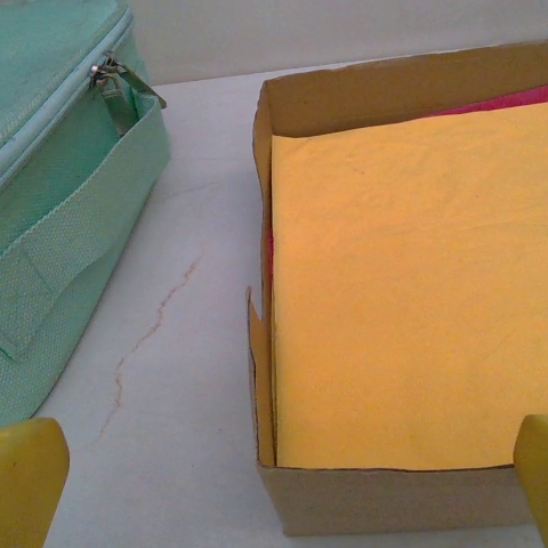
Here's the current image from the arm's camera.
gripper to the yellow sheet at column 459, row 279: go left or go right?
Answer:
For the yellow sheet at column 459, row 279, it's right.
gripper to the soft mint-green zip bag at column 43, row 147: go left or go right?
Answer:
For the soft mint-green zip bag at column 43, row 147, it's left.
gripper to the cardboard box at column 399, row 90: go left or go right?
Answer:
For the cardboard box at column 399, row 90, it's right.
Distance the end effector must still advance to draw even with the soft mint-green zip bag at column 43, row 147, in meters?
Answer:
About 0.111 m.
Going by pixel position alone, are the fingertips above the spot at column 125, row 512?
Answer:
Yes.
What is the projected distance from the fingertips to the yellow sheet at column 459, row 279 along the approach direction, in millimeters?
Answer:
91 mm from the fingertips.
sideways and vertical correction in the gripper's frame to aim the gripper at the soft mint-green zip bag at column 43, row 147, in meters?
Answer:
Aligning the claw with the soft mint-green zip bag at column 43, row 147 in the end effector's frame takes 0.097 m to the left and 0.040 m up.
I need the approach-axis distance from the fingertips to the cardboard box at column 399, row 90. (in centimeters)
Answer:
Roughly 19.6 cm ahead of the tips.
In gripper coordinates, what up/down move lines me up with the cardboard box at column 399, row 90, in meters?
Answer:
In gripper coordinates, the vertical correction needed to align with the cardboard box at column 399, row 90 is 0.056 m up.
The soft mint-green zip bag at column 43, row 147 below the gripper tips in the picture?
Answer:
No.
